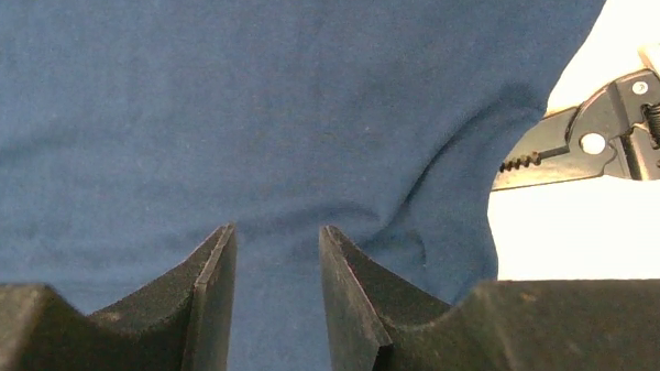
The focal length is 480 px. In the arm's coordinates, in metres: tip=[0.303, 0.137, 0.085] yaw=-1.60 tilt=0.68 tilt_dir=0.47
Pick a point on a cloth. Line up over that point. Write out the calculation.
Cloth: at (157, 44)
Going straight down, the gripper lands at: (334, 178)
Offset right in the picture ≈ -0.090 m
Offset up in the picture ≈ 0.058 m
Picture right, in the arm's axes = (cos(yaw), sin(yaw)) = (cos(-1.60), sin(-1.60)) = (-0.029, -1.000)
Picture up, in the arm's axes = (-sin(yaw), cos(yaw)) = (1.000, -0.029)
Move = offset right × picture right + offset up × picture up = -0.090 × (-0.029, -1.000) + 0.058 × (1.000, -0.029) = (0.061, 0.088) m
Goal = tip + move = (0.303, 0.137) + (0.061, 0.088) = (0.364, 0.225) m
Length of the move = √(0.061² + 0.088²) = 0.107 m
Lined up already (within 0.02 m)? 0.107 ≥ 0.02, so no
